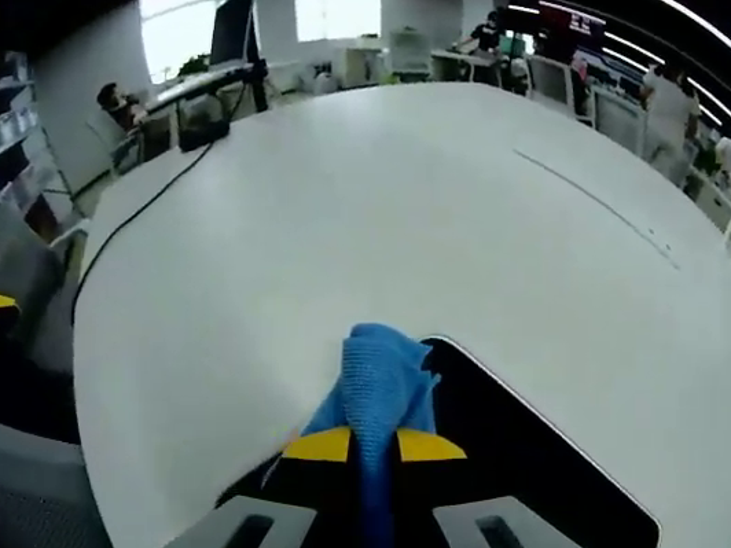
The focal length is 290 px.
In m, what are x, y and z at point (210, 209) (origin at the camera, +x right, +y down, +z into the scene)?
(-0.155, -0.068, 0.259)

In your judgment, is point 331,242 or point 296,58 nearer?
point 331,242

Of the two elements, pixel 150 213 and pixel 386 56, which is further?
pixel 386 56

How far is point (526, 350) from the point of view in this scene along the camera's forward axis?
149 mm

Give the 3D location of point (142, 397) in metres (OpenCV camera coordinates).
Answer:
(-0.139, 0.072, 0.128)

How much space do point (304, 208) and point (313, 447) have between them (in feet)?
0.673

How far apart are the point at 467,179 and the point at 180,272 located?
28.6cm

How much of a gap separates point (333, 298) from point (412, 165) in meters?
0.198

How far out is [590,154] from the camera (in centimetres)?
41.8

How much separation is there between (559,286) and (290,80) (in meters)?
4.762

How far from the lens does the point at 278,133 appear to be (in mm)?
400

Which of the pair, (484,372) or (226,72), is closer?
(484,372)

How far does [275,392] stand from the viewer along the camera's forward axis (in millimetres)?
137

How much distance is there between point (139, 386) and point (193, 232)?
0.492 feet

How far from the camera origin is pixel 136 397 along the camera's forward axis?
127mm

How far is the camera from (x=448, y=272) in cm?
19.2

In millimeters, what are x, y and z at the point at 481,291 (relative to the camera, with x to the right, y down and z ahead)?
(76, 11, 180)

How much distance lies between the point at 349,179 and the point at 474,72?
389.3cm

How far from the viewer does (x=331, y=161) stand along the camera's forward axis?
0.312 metres

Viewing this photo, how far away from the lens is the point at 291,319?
0.550 feet

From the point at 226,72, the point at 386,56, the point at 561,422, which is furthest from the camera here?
the point at 386,56

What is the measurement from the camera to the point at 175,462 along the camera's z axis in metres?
0.104

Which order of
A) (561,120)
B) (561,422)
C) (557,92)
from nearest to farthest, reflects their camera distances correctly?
1. (561,422)
2. (561,120)
3. (557,92)
